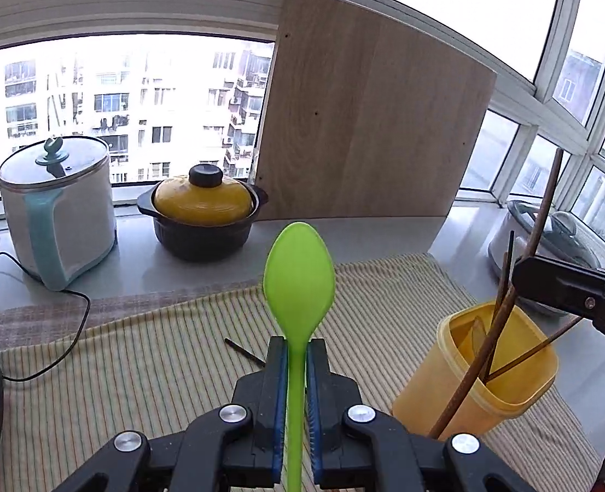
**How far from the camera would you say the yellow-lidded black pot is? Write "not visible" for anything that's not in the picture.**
About 17.2 inches

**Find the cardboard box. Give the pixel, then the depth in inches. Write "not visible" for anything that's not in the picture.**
not visible

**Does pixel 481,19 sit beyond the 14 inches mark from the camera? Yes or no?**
Yes

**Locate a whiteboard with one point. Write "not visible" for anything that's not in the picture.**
not visible

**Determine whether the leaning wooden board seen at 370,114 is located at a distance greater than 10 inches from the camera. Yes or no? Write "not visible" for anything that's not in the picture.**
Yes

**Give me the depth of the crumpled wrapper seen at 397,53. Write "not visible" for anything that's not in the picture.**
not visible

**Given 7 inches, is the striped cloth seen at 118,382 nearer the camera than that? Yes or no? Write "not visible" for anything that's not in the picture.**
No

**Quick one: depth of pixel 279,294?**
About 5.0 inches

